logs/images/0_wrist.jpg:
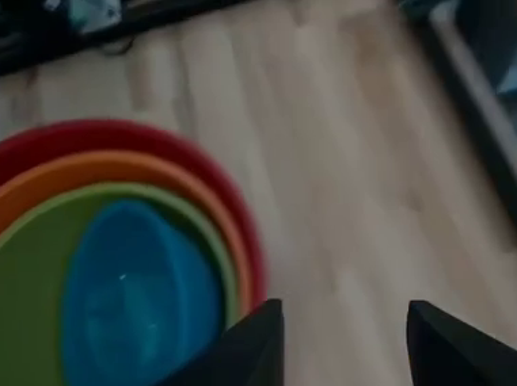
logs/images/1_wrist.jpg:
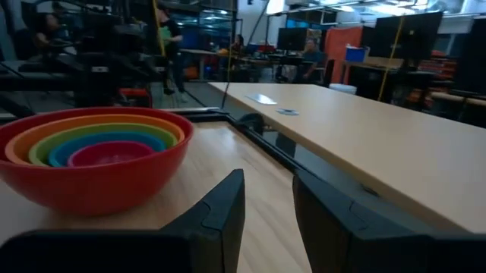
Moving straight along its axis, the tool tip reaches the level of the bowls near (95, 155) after 27 cm.
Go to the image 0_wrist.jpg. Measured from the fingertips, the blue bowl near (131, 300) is 25 cm away.
